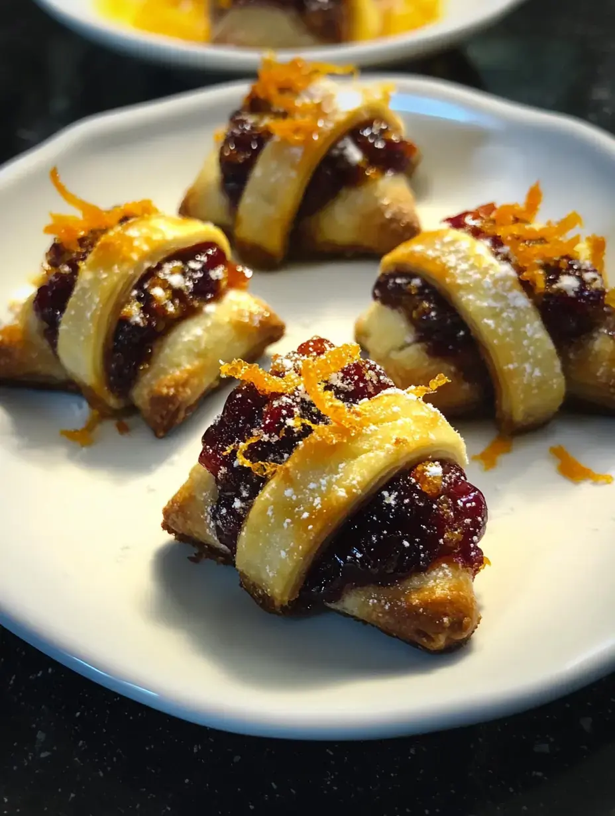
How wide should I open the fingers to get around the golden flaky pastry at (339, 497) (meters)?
0.049 m
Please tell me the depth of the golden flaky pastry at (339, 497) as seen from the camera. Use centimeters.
20.7 cm
